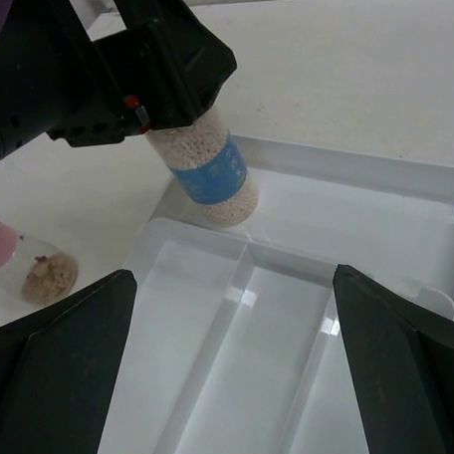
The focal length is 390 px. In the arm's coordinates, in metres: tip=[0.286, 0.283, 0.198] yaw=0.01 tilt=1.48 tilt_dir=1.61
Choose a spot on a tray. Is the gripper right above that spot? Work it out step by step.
Tray: at (235, 370)
Where the gripper would land: (315, 378)
Offset right in the image ≈ -0.062 m
Offset up in the image ≈ 0.011 m
Image right, in the arm's axes = (cos(yaw), sin(yaw)) = (cos(0.01), sin(0.01)) = (1.000, 0.010)
Image up, in the arm's axes = (-sin(yaw), cos(yaw)) = (-0.010, 1.000)
Move = offset right * image right + offset up * image up = -0.062 * (1.000, 0.010) + 0.011 * (-0.010, 1.000) = (-0.062, 0.010) m
Goal = tip + move = (0.286, 0.283) + (-0.062, 0.010) = (0.224, 0.293) m
Length of the move = sqrt((-0.062)^2 + 0.010^2) = 0.063 m
Lined up (within 0.02 m)? 0.063 >= 0.02, so no
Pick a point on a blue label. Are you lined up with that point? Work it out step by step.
Blue label: at (212, 182)
Where the gripper would land: (315, 378)
Offset right in the image ≈ -0.057 m
Offset up in the image ≈ 0.143 m
Image right, in the arm's axes = (cos(yaw), sin(yaw)) = (cos(0.01), sin(0.01)) = (1.000, 0.010)
Image up, in the arm's axes = (-sin(yaw), cos(yaw)) = (-0.010, 1.000)
Move = offset right * image right + offset up * image up = -0.057 * (1.000, 0.010) + 0.143 * (-0.010, 1.000) = (-0.058, 0.142) m
Goal = tip + move = (0.286, 0.283) + (-0.058, 0.142) = (0.228, 0.425) m
Length of the move = sqrt((-0.058)^2 + 0.142^2) = 0.153 m
Lined up (within 0.02 m)? 0.153 >= 0.02, so no
